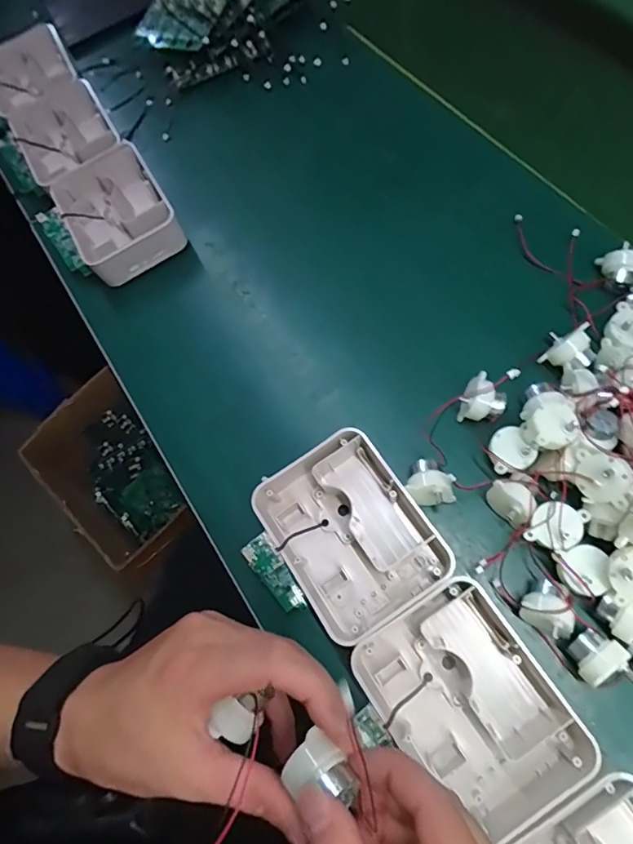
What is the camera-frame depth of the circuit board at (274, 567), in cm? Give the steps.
Opposite edges: (252, 539), (300, 609)
Actual span across the view: about 6.1 cm
Apparent span = sqrt((300 - 252)^2 + (609 - 539)^2) = 85 px
Focal length: about 490 px
Depth = focal length * actual span / apparent span = 490 * 6.1 / 85 = 35.2 cm
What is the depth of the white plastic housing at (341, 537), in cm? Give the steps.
Opposite edges: (295, 460), (400, 613)
Actual span across the view: about 13.6 cm
Apparent span = sqrt((400 - 295)^2 + (613 - 460)^2) = 186 px
Depth = focal length * actual span / apparent span = 490 * 13.6 / 186 = 35.8 cm
